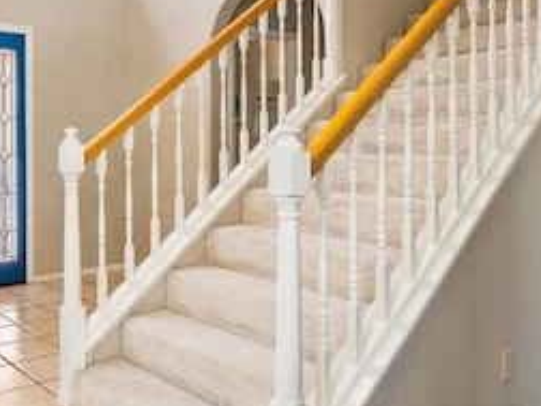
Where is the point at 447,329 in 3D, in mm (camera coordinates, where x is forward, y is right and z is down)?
(2547, 612, 451)

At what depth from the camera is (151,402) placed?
2580 mm

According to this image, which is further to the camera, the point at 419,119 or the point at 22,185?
the point at 22,185

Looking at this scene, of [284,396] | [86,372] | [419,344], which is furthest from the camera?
[86,372]

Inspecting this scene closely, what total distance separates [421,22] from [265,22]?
1.56 metres

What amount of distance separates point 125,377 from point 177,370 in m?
0.26

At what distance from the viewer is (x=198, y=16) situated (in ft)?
16.6

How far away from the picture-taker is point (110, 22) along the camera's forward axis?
559 centimetres

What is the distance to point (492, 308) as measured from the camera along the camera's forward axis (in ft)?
9.24

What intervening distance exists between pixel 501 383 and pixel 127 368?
1557 millimetres

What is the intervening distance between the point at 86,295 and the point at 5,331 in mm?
904

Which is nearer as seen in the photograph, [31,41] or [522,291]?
[522,291]

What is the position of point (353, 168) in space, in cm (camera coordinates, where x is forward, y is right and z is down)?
(222, 25, -12)

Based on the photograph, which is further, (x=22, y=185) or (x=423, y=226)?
(x=22, y=185)

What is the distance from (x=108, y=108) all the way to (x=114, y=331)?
3103mm

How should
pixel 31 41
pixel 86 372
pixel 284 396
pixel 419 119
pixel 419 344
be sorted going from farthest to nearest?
pixel 31 41 → pixel 419 119 → pixel 86 372 → pixel 419 344 → pixel 284 396

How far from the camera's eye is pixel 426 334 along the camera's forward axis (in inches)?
95.7

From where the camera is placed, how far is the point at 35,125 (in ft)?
16.8

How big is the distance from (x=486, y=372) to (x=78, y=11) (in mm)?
4256

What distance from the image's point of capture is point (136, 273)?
3228 millimetres

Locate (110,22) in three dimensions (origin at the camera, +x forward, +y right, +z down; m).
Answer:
(5.59, -1.46, -1.63)

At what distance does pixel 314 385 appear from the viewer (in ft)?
7.49

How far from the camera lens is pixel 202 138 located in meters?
3.74
